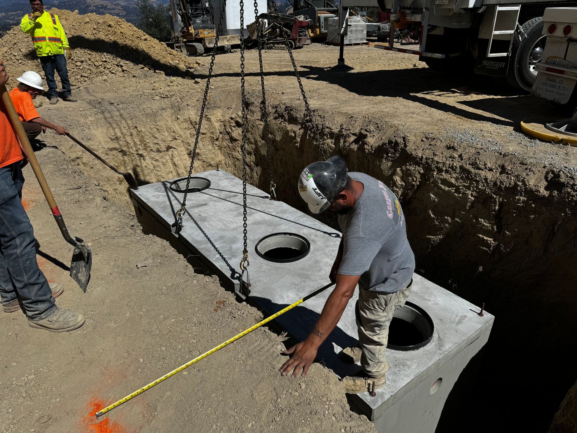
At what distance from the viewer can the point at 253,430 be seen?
266 cm

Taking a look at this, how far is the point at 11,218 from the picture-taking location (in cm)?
295

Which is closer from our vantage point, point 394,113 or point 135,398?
point 135,398

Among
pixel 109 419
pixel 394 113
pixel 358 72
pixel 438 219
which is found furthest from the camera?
pixel 358 72

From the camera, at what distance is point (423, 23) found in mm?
7855

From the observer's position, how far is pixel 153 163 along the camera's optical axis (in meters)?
9.20

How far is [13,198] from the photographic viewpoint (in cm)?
296

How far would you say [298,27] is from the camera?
49.7 ft

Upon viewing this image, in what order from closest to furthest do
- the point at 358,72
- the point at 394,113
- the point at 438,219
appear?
the point at 438,219 < the point at 394,113 < the point at 358,72

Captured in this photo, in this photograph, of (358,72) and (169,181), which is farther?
(358,72)

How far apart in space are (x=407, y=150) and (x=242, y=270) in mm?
3210

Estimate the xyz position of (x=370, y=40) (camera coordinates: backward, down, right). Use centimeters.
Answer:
(-1850, -856, 397)

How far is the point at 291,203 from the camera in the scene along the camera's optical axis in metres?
8.24

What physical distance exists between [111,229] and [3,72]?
105 inches

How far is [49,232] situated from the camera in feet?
16.3

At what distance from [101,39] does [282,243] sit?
1019cm

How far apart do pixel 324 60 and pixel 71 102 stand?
8300mm

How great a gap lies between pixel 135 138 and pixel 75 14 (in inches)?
286

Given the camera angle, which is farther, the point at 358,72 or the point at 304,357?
the point at 358,72

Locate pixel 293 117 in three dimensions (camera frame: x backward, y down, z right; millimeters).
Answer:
(-7586, -1976, 93)

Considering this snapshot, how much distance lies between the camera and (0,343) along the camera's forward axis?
10.6 feet

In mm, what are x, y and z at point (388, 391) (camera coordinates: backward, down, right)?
(-3125, 1441, 824)

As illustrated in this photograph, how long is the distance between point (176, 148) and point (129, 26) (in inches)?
247
